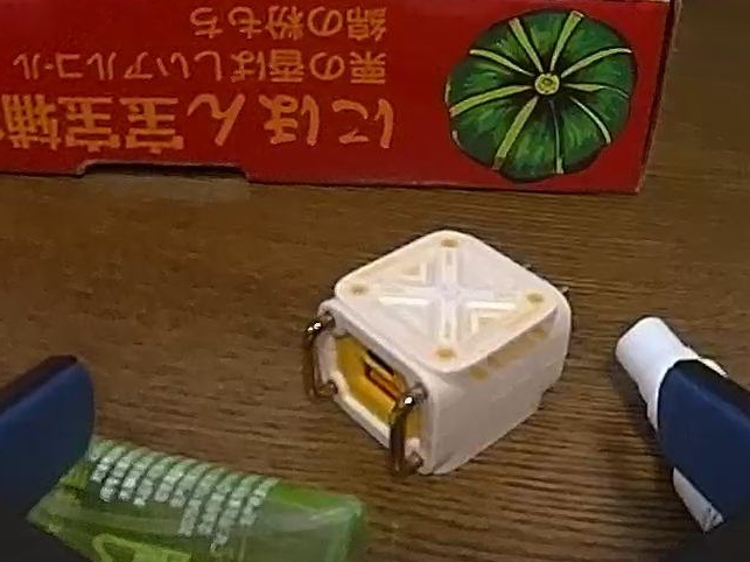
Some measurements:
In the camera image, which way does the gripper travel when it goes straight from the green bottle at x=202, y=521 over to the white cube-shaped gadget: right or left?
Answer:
right
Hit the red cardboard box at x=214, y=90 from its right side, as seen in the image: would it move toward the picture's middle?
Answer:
no
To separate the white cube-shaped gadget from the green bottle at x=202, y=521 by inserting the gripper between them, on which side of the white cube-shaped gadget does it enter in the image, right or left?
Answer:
left
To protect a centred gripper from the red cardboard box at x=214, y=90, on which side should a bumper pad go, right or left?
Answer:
left
